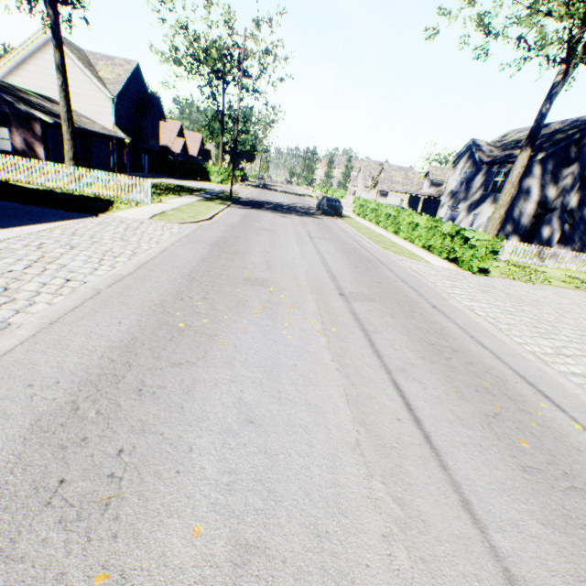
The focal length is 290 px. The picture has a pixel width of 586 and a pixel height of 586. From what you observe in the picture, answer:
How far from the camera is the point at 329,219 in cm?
2469

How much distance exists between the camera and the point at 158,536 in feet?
7.30

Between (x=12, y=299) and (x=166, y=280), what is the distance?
2.60 m

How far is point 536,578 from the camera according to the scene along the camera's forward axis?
2.40 m

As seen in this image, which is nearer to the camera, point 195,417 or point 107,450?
point 107,450

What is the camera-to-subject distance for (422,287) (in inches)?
386

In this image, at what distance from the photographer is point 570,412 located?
4.61m

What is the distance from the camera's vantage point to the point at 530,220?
81.7 ft

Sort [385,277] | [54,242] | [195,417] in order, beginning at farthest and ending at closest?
[385,277] > [54,242] > [195,417]

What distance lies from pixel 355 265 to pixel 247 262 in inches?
171

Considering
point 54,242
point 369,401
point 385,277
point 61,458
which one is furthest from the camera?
point 385,277

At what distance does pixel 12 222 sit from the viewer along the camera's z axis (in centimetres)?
891

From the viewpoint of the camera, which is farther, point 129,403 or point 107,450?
point 129,403

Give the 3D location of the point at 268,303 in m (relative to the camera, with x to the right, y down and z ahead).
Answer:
(-0.54, 0.24, 6.56)

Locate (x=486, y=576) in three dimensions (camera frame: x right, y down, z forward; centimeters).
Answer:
(155, 227, 235)

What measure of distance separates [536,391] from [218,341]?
545cm

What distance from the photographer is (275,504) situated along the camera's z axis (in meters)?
2.58

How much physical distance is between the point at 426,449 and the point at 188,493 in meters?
2.65

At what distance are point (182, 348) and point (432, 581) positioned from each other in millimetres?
3792

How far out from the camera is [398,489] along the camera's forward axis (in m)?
2.92

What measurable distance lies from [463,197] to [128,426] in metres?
34.9

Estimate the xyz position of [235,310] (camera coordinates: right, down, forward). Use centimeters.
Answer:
(-116, 36, 594)

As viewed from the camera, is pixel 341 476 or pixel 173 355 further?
pixel 173 355
